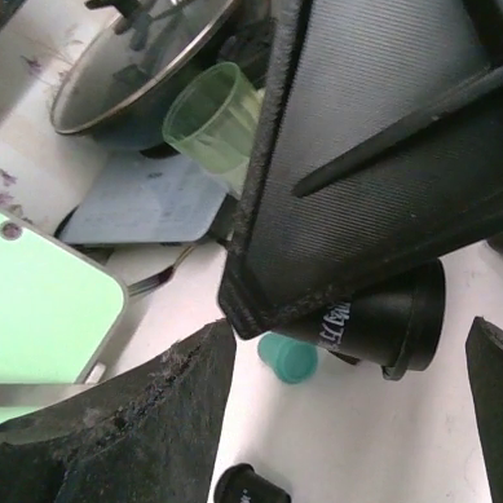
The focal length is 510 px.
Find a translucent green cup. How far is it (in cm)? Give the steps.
Position in the image: (210, 124)
Endpoints: (197, 161), (254, 89)
Size in pixels = √((254 − 197)² + (161 − 89)²) = 92 px
Physical size ≈ 7.3 cm
Distance = focal length × physical size ÷ size in pixels = 510 × 7.3 ÷ 92 = 40.5 cm
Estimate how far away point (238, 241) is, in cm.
10.8
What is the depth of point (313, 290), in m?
0.108
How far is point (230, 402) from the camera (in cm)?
40.1
